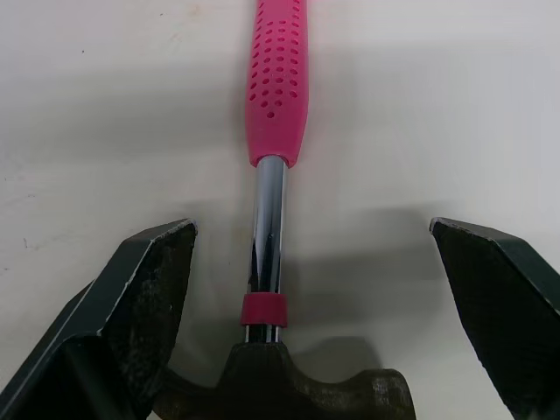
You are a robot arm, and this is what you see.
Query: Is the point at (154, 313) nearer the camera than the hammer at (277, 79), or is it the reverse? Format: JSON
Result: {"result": "point at (154, 313)"}
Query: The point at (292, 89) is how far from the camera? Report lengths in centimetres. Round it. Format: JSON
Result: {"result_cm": 12}
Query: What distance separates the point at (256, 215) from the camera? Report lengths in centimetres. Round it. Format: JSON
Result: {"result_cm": 10}
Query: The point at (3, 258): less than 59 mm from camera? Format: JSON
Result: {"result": false}
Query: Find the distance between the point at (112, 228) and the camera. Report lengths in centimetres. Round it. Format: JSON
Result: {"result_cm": 11}
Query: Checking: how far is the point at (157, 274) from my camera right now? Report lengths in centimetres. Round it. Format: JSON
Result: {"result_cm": 7}
